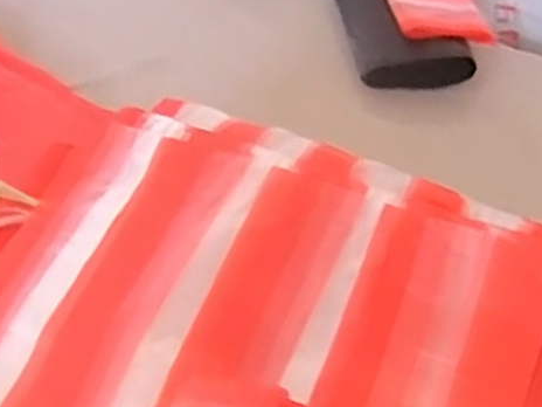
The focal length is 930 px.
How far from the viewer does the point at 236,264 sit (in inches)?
20.57

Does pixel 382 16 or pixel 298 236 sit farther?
pixel 382 16

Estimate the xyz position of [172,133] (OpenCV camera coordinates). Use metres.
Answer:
(-0.062, -0.044, 0.584)

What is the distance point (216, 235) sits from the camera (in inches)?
20.93

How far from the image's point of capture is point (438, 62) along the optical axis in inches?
29.20

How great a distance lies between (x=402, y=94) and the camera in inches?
30.42

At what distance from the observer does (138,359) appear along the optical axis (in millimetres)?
499

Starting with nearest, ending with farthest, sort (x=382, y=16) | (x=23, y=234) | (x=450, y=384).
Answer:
(x=450, y=384)
(x=23, y=234)
(x=382, y=16)

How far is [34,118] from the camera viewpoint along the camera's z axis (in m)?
0.70

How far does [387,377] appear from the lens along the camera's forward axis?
19.59 inches

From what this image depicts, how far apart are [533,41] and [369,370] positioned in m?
0.46

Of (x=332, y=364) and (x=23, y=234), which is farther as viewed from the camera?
(x=23, y=234)

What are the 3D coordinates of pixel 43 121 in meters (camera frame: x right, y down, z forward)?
(-0.169, -0.062, 0.699)

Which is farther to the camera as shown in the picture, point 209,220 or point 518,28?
point 518,28

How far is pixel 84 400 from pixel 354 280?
0.518 feet

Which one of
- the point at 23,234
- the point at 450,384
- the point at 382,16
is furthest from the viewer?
the point at 382,16

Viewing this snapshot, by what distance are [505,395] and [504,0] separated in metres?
0.46

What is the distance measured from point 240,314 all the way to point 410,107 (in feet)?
1.07

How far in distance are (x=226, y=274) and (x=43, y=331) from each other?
104mm

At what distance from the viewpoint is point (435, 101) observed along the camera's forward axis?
0.77 m

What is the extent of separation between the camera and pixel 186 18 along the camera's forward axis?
3.278 ft

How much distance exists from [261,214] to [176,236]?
0.163 ft

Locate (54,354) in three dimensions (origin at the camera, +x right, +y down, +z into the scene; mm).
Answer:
(-116, 81, 511)
